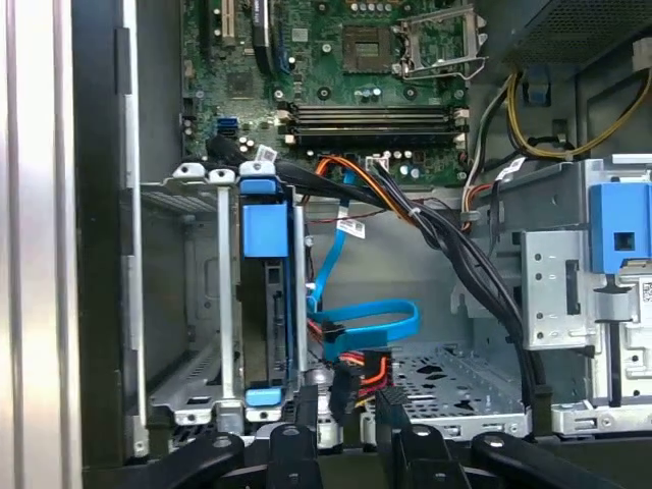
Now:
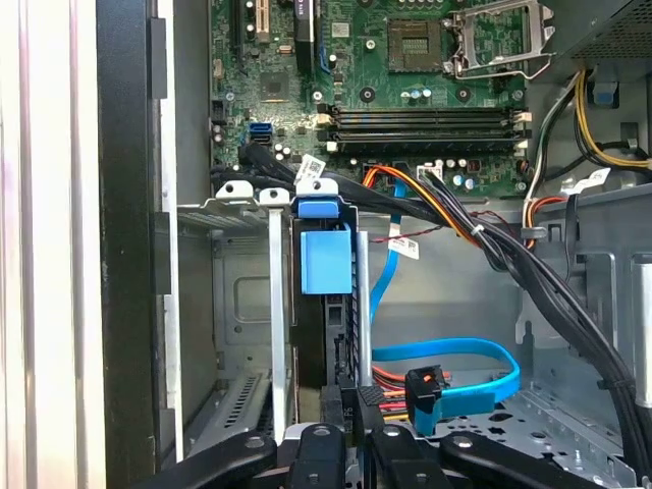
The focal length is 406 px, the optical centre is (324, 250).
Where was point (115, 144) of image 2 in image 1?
[87, 131]
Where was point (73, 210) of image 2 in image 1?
[57, 197]
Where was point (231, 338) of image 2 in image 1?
[201, 313]
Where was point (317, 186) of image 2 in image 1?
[257, 168]
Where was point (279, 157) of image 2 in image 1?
[243, 149]
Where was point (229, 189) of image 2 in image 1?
[184, 170]
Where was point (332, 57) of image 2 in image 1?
[291, 59]
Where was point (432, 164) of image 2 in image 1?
[380, 155]
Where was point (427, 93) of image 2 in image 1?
[377, 92]
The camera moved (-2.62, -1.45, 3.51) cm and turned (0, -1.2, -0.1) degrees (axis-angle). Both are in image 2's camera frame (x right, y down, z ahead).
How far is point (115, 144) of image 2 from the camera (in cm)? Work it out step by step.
Same point in image 1: (87, 131)
Lens distortion: small
Corrected for the turn = (87, 131) rotated by (0, 1.2, 0.1) degrees = (98, 132)
Parallax in x = 98 - 115 = -17 px
Pixels from centre = 98 - 324 = -226 px
Depth = (focal length * move right - pixels from centre * move ahead) / parallax = (406 * (-2.62) - (-226) * 3.51) / (-17) = (-1063.72 - (-793.26)) / (-17) = -270.46 / (-17) = 15.9 cm
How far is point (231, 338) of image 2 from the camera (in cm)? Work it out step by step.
Same point in image 1: (201, 313)
Lens distortion: small
Corrected for the turn = (201, 313) rotated by (0, 1.2, 0.1) degrees = (210, 312)
Parallax in y = 312 - 338 = -26 px
Pixels from centre = 312 - 250 = 62 px
Depth = (focal length * move down - pixels from centre * move ahead) / parallax = (406 * (-1.45) - 62 * 3.51) / (-26) = (-588.7 - 217.62) / (-26) = -806.32 / (-26) = 31.0 cm
